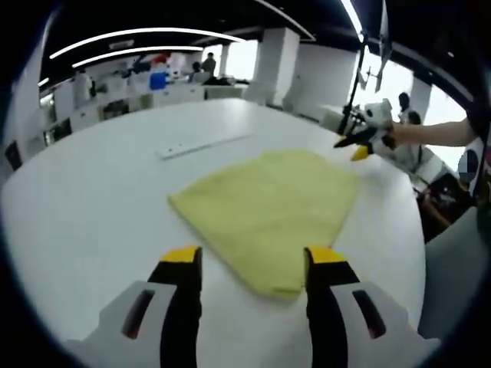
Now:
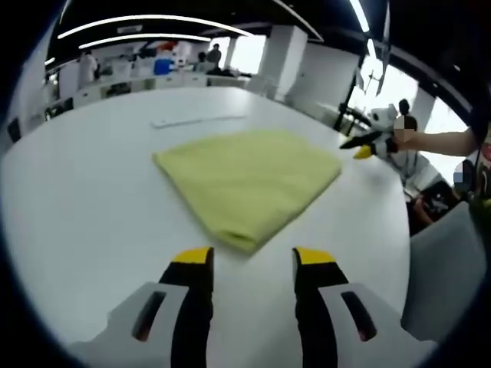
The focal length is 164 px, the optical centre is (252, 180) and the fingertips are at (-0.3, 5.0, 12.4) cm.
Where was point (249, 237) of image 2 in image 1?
[293, 290]
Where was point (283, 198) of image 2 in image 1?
[312, 234]
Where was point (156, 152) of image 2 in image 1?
[170, 195]
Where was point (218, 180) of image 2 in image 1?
[245, 226]
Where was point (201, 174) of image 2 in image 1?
[226, 221]
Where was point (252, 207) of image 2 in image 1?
[286, 252]
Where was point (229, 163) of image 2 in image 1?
[251, 202]
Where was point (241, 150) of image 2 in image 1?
[259, 182]
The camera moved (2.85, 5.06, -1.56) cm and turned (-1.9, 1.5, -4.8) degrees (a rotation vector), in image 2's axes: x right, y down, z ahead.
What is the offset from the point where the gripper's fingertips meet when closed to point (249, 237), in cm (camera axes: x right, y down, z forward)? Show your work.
Same point in image 1: (293, 290)
Lens distortion: too large to triangulate
Estimated depth ~ 15.7 cm
Right of the camera ~ -0.3 cm
Down from the camera ~ 5.8 cm
From the fingertips = (right, down, depth) - fingertips = (-0.3, 5.8, 15.7) - (-0.3, 5.0, 12.4) = (0.0, 0.8, 3.3) cm
Between the fingers? no
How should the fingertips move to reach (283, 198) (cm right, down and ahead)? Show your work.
Same point in image 1: (312, 234)
Lens distortion: too large to triangulate
Estimated depth ~ 22.7 cm
Right of the camera = (x - centre x) * depth / focal length = (283 - 252) * 22.7 / 164 = 4.3 cm
Down from the camera = (y - centre y) * depth / focal length = (198 - 180) * 22.7 / 164 = 2.5 cm
From the fingertips = (right, down, depth) - fingertips = (4.3, 2.5, 22.7) - (-0.3, 5.0, 12.4) = (4.6, -2.5, 10.3) cm
Between the fingers? no
